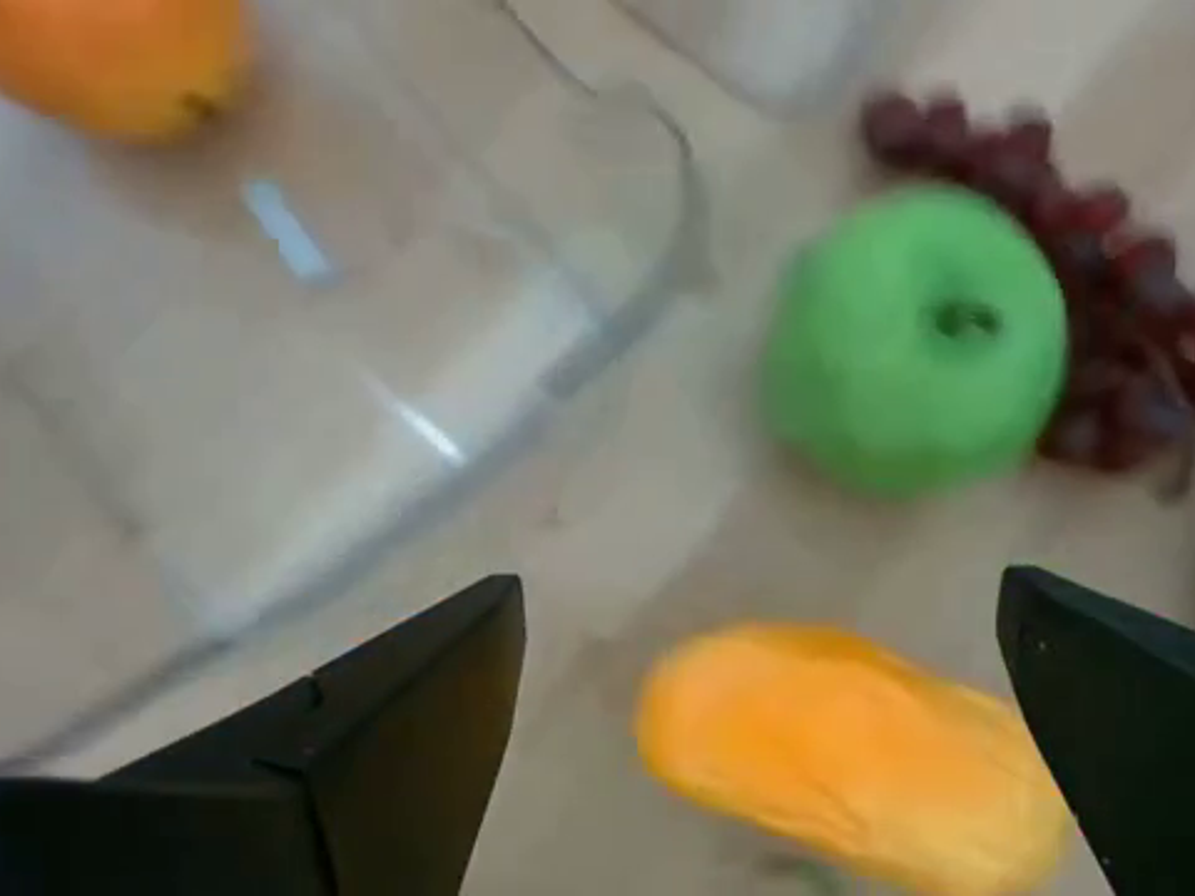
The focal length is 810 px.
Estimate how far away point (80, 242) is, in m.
0.246
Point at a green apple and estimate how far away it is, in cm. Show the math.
Location: (914, 347)
Opposite edges: (852, 489), (983, 201)
Size in pixels = √((983 − 852)² + (489 − 201)²) = 316 px
Actual size ≈ 8.0 cm
Distance from the camera = focal length × actual size / size in pixels = 810 × 8.0 / 316 = 20.5 cm
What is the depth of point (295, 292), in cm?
25.0
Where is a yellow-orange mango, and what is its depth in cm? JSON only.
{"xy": [850, 745], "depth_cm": 20.4}
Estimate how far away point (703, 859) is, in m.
0.244
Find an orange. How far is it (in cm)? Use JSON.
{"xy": [95, 58], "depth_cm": 21.3}
